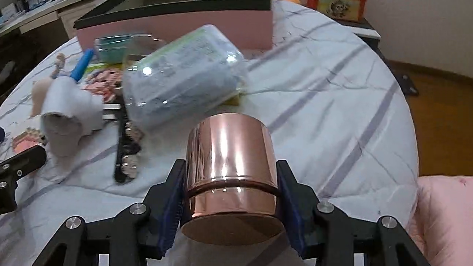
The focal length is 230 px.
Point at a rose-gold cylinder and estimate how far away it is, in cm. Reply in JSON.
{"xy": [231, 181], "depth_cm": 8.4}
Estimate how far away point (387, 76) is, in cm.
19.5
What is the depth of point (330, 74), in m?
0.20
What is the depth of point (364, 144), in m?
0.14
